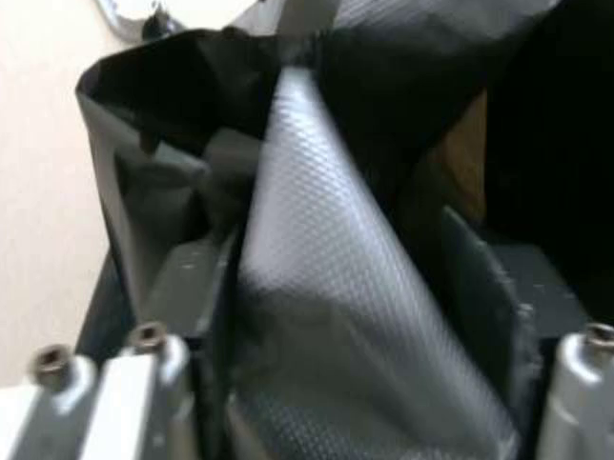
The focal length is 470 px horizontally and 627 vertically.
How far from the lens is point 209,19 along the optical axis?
0.34m

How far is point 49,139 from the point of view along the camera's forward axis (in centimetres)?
29.3

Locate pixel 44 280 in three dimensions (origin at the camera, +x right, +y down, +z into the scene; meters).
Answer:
(-0.159, 0.023, 0.280)

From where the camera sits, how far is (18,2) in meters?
0.30

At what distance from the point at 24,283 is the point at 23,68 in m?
0.10

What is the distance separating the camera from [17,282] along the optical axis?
0.902 feet

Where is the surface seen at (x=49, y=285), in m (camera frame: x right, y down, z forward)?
(-0.157, 0.025, 0.281)

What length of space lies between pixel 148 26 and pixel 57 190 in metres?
0.10

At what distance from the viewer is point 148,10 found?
324 mm

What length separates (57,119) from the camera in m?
0.30

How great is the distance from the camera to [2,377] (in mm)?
265

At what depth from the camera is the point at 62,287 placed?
28.3 cm

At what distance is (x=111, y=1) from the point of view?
31.9 cm

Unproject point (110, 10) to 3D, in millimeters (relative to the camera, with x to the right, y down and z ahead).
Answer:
(-135, -113, 318)
